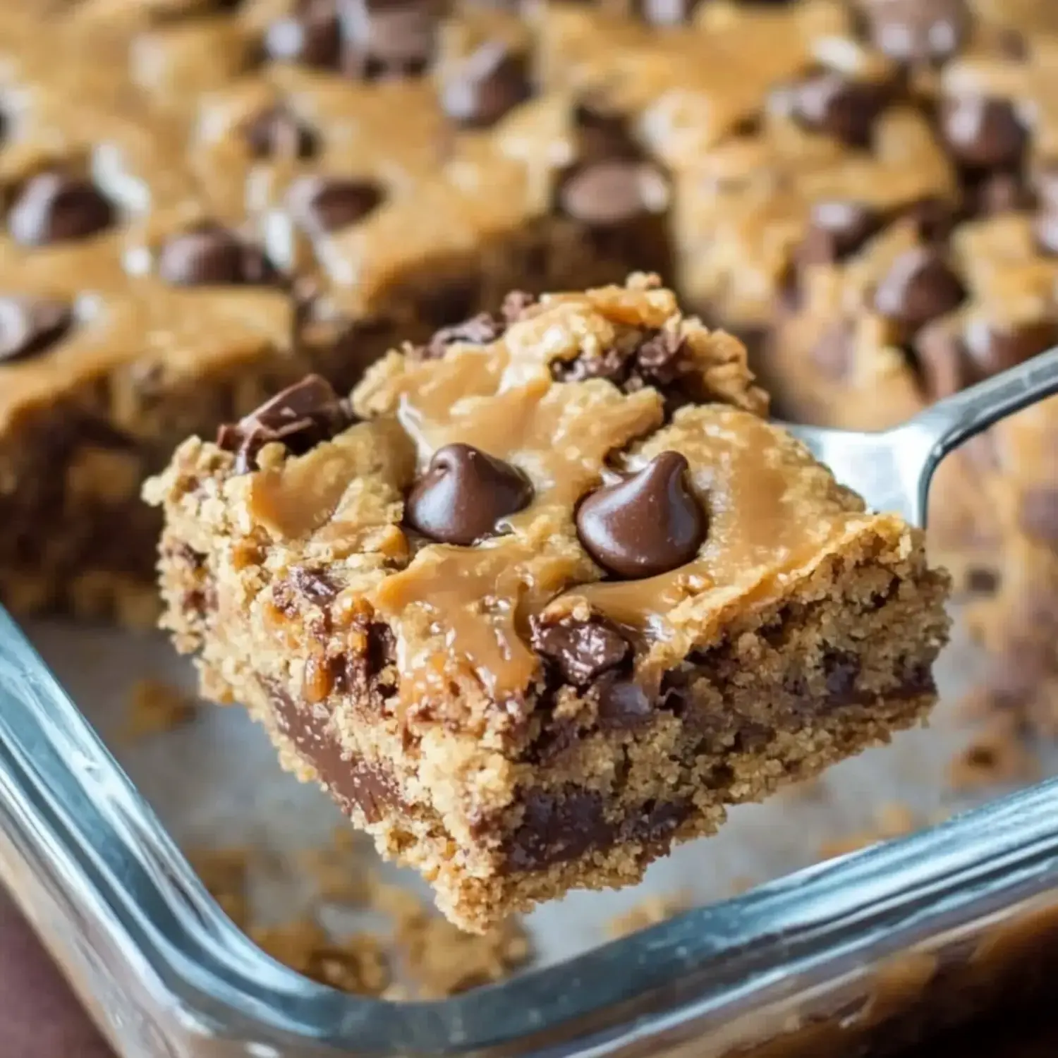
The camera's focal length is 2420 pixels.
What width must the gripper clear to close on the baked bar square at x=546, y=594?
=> 5.5 centimetres
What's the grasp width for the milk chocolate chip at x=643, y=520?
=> 1.1 centimetres
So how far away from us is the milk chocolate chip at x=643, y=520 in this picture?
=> 21.2 centimetres
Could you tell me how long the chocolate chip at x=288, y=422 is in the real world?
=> 1.2 centimetres
